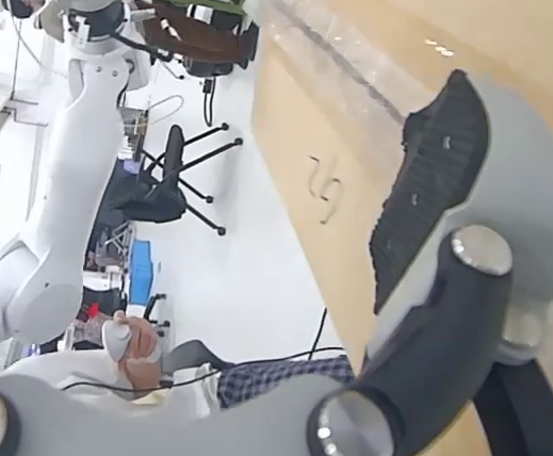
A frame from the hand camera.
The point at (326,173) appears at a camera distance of 0.28 m.
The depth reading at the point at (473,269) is 0.08 m.
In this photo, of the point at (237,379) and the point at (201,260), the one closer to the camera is the point at (237,379).
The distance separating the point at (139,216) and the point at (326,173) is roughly 2.99 m.
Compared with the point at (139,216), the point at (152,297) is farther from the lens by 1.44 m.
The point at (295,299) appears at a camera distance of 2.34 m.
